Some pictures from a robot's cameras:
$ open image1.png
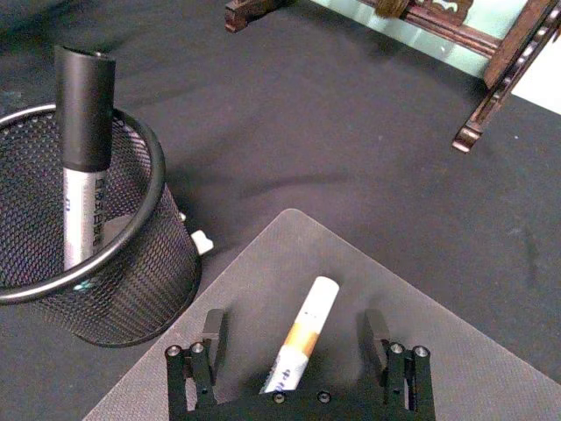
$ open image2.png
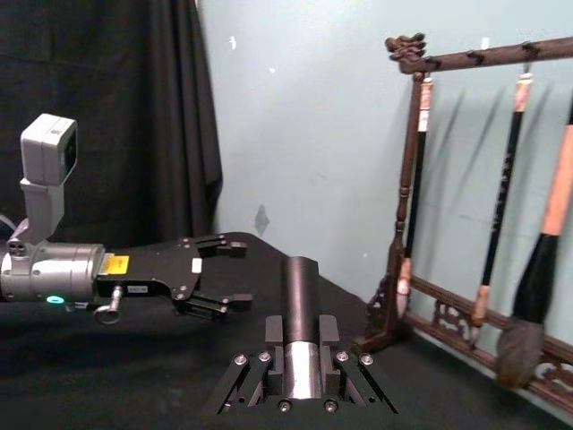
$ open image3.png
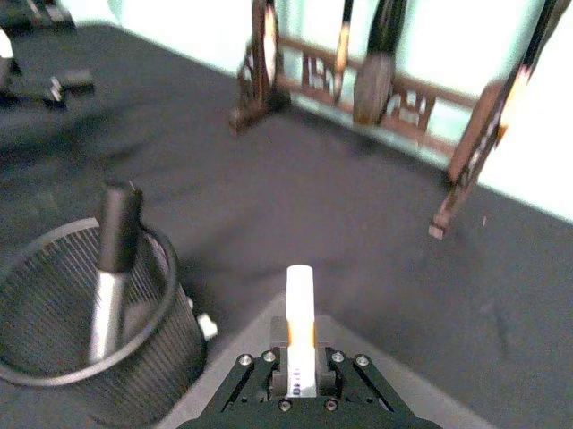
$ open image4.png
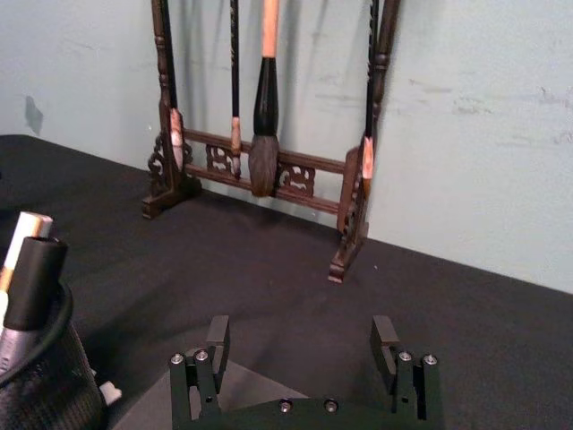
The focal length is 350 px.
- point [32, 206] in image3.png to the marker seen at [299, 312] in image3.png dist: 12 inches.
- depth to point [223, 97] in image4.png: 18 inches.
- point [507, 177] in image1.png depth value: 10 inches.
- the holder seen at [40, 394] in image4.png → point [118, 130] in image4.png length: 20 inches.
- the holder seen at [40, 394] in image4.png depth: 6 inches.
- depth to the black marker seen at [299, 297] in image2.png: 6 inches.
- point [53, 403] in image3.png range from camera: 9 inches.
